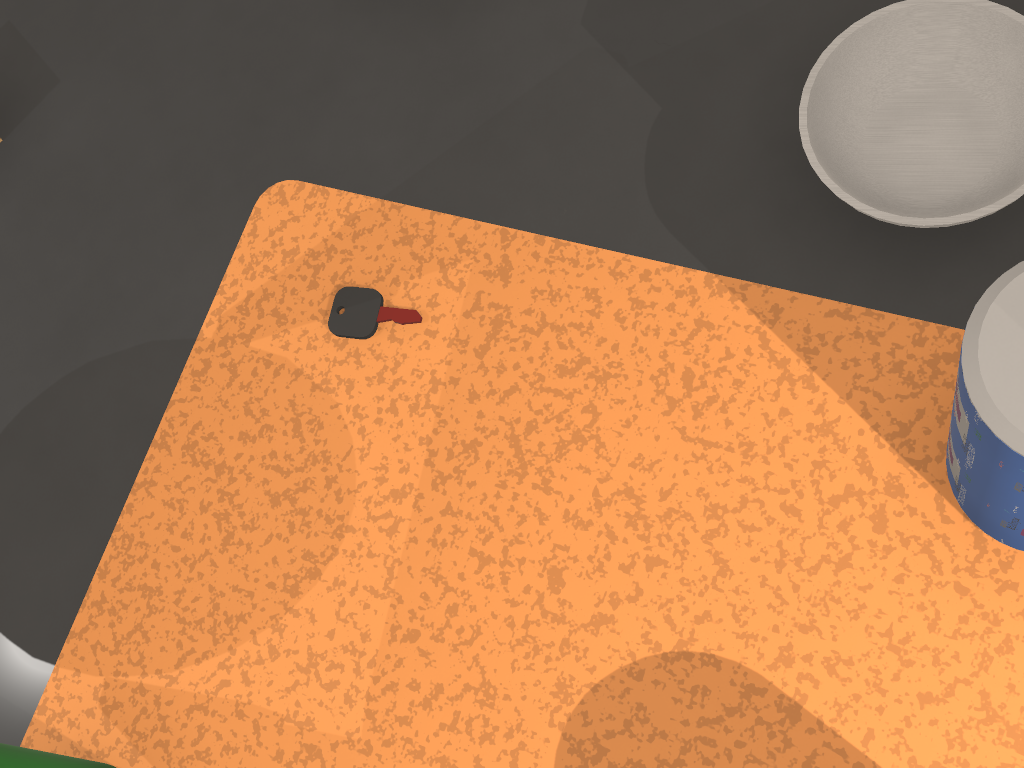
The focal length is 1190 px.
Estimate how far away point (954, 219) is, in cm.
43.3
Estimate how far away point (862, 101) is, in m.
0.482
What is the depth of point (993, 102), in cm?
46.8
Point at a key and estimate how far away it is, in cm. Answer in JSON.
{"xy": [364, 313], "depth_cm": 52.6}
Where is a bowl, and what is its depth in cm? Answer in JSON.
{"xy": [921, 112], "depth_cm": 47.7}
